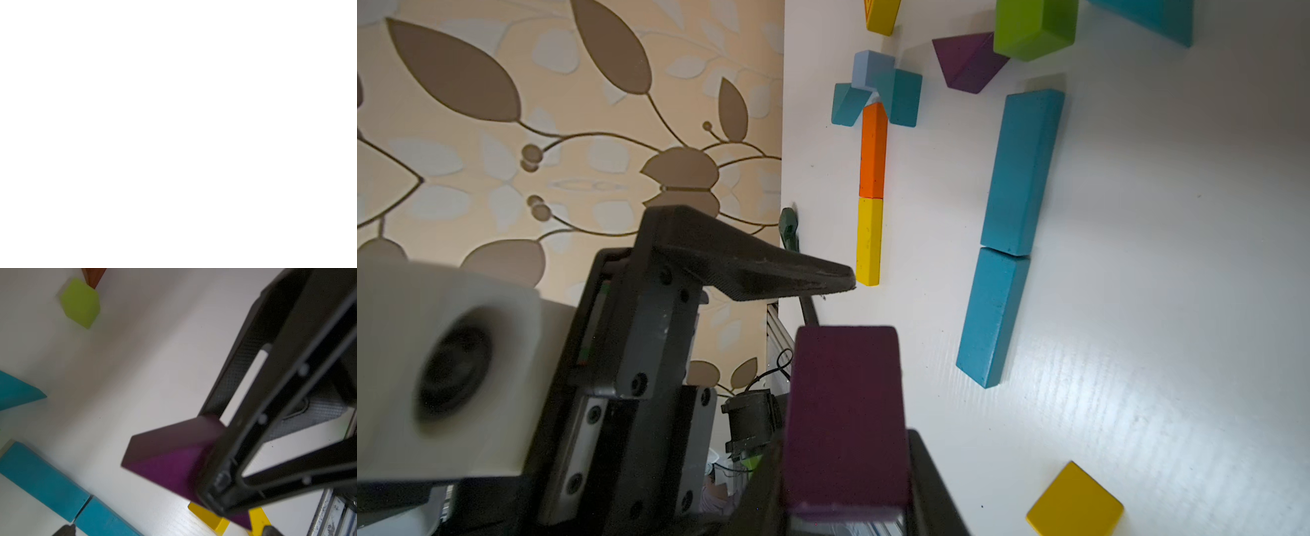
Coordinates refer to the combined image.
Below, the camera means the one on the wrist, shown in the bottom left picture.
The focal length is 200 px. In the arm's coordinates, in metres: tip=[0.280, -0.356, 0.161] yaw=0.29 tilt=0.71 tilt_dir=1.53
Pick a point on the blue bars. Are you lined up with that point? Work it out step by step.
Blue bars: pixel (76, 508)
Where the gripper would land if lowered vertically: (135, 495)
Gap right in the picture ~ -0.062 m
Gap up in the picture ~ -0.009 m
Picture right, in the arm's axes = (cos(yaw), sin(yaw)) = (cos(0.29), sin(0.29)) = (0.958, 0.286)
Picture up, in the arm's axes = (-sin(yaw), cos(yaw)) = (-0.286, 0.958)
Move = gap right * picture right + gap up * picture up = -0.062 * (0.958, 0.286) + (-0.009) * (-0.286, 0.958) = (-0.057, -0.026) m
Goal = tip + move = (0.280, -0.356) + (-0.057, -0.026) = (0.223, -0.382) m
Length of the move = sqrt((-0.057)**2 + (-0.026)**2) = 0.063 m
Lined up (within 0.02 m)? 0.063 >= 0.02, so no
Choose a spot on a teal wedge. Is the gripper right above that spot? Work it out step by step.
Teal wedge: pixel (5, 393)
Where the gripper would land if lowered vertically: (135, 495)
Gap right in the picture ~ -0.129 m
Gap up in the picture ~ 0.095 m
Picture right, in the arm's axes = (cos(yaw), sin(yaw)) = (cos(0.29), sin(0.29)) = (0.958, 0.286)
Picture up, in the arm's axes = (-sin(yaw), cos(yaw)) = (-0.286, 0.958)
Move = gap right * picture right + gap up * picture up = -0.129 * (0.958, 0.286) + 0.095 * (-0.286, 0.958) = (-0.151, 0.054) m
Goal = tip + move = (0.280, -0.356) + (-0.151, 0.054) = (0.129, -0.302) m
Length of the move = sqrt((-0.151)**2 + 0.054**2) = 0.160 m
Lined up (within 0.02 m)? 0.160 >= 0.02, so no
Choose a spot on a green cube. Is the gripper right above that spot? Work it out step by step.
Green cube: pixel (80, 302)
Where the gripper would land if lowered vertically: (135, 495)
Gap right in the picture ~ -0.070 m
Gap up in the picture ~ 0.195 m
Picture right, in the arm's axes = (cos(yaw), sin(yaw)) = (cos(0.29), sin(0.29)) = (0.958, 0.286)
Picture up, in the arm's axes = (-sin(yaw), cos(yaw)) = (-0.286, 0.958)
Move = gap right * picture right + gap up * picture up = -0.070 * (0.958, 0.286) + 0.195 * (-0.286, 0.958) = (-0.123, 0.167) m
Goal = tip + move = (0.280, -0.356) + (-0.123, 0.167) = (0.157, -0.189) m
Length of the move = sqrt((-0.123)**2 + 0.167**2) = 0.207 m
Lined up (within 0.02 m)? 0.207 >= 0.02, so no
